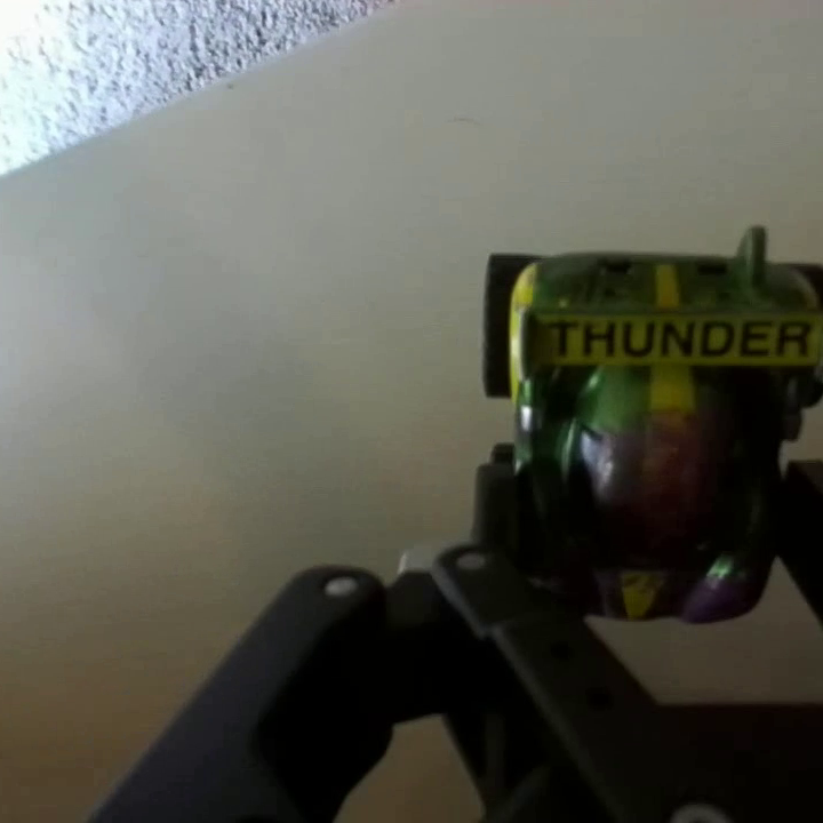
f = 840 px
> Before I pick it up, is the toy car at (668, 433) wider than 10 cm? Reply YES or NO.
NO
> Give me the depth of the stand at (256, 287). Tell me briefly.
25.4 cm.
